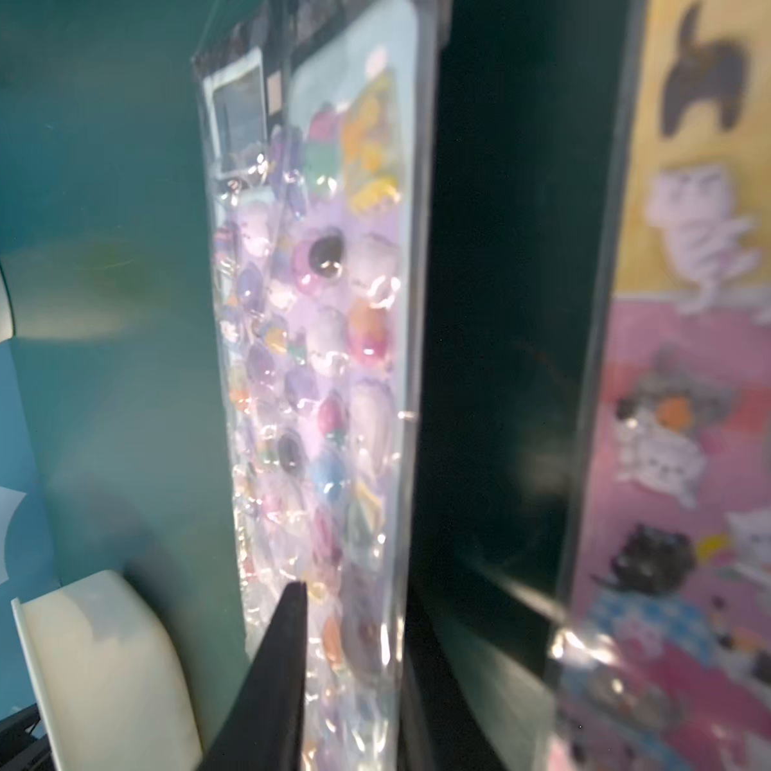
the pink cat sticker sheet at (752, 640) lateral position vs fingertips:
4.8 centimetres right
